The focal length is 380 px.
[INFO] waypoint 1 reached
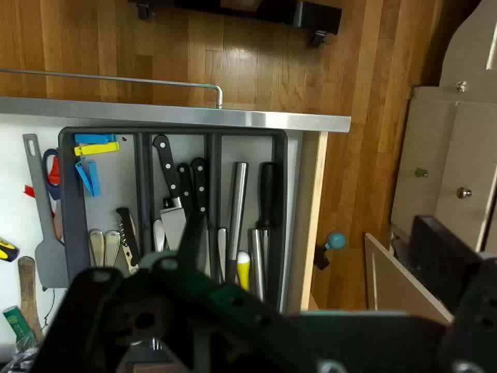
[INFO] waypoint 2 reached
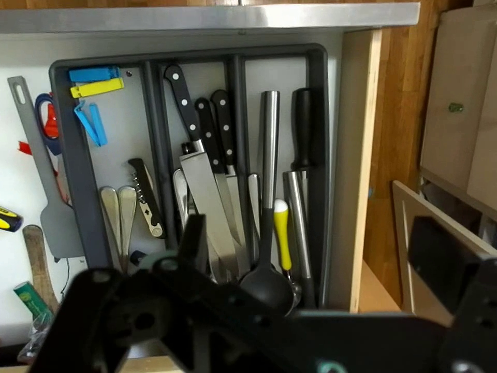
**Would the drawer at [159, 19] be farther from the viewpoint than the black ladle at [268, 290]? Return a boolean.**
False

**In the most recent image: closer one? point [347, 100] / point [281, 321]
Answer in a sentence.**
Of point [347, 100] and point [281, 321], the one in front from the camera's view is point [281, 321].

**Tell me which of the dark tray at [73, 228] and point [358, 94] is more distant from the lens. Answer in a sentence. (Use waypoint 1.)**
From the camera's viewpoint, the farther of the dark tray at [73, 228] and point [358, 94] is point [358, 94].

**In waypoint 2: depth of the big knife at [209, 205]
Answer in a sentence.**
The distance between the lens and the big knife at [209, 205] is 54.2 cm.

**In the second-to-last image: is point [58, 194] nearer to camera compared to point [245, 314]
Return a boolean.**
False

